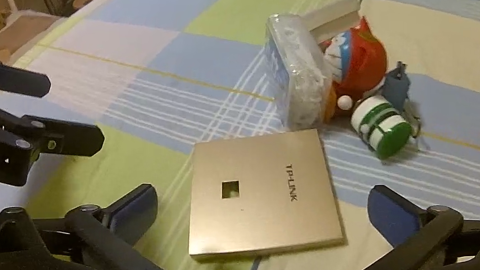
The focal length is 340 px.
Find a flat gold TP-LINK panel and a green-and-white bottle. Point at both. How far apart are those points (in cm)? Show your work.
Flat gold TP-LINK panel: pixel (264, 195), depth ~ 20.3 cm
Green-and-white bottle: pixel (381, 126), depth ~ 21.1 cm
Offset across the image ~ 8.5 cm
Depth offset = 21.1 - 20.3 = 0.8 cm
Total distance = sqrt(offset across the image**2 + depth offset**2) = sqrt(8.5**2 + 0.8**2) = 8.5 cm
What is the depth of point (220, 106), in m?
0.28
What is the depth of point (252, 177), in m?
0.21
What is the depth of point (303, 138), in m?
0.23
